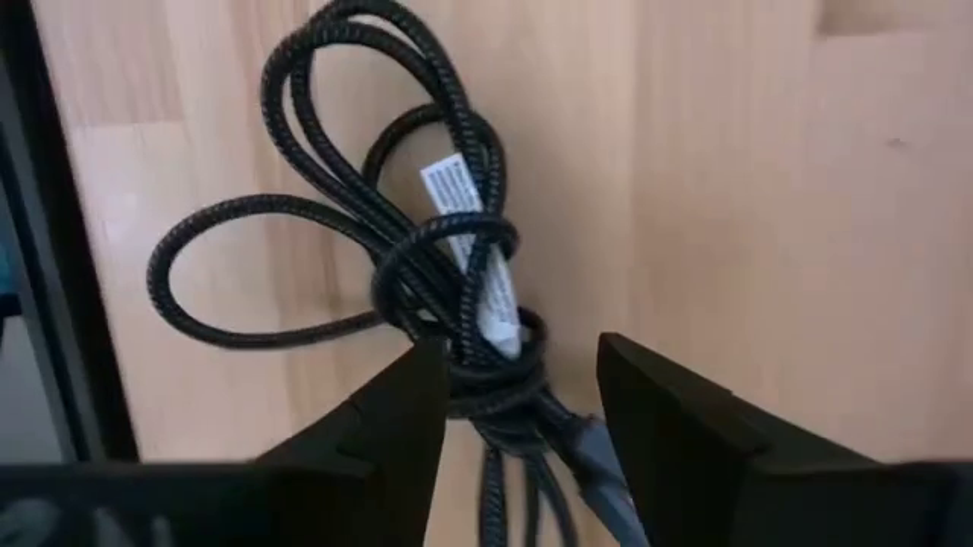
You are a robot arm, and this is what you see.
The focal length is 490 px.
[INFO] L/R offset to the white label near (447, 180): left 0.8 inches
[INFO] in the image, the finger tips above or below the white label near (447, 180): below
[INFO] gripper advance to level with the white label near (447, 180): 1.1 inches
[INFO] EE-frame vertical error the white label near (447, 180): up 1.4 inches
